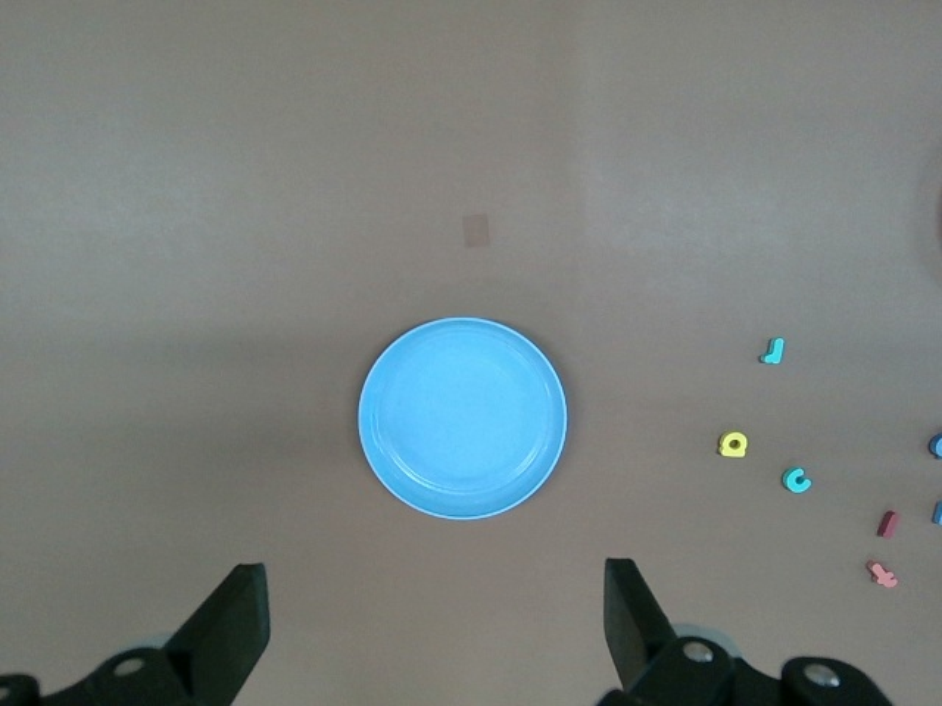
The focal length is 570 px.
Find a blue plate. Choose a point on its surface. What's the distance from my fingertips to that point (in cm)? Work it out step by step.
Where the fingertips would meet: at (439, 574), depth ≈ 16.4 cm
Blue plate: at (462, 400), depth ≈ 55.9 cm
Forward = object depth − fingertip depth = 55.9 − 16.4 = 39.5 cm
Right of the fingertips ≈ -0.2 cm
Down from the fingertips ≈ -2.2 cm
Distance = √(forward² + right² + down²) = √(39.5² + (-0.2)² + (-2.2)²) = 39.6 cm
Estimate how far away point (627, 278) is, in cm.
54.6
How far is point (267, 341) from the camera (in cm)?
55.2
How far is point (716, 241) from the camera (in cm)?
54.1
